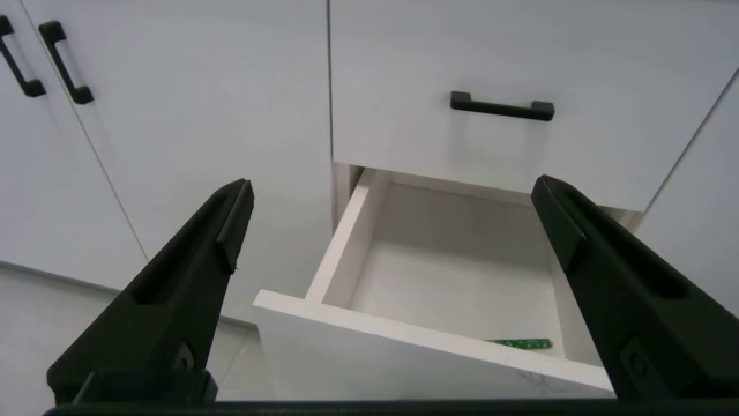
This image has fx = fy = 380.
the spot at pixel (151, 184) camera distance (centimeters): 58
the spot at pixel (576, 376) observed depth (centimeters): 29
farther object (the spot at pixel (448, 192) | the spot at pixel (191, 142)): spot at pixel (448, 192)
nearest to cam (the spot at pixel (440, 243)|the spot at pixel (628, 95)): spot at pixel (628, 95)
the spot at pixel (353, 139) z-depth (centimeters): 46
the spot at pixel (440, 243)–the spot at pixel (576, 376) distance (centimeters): 34
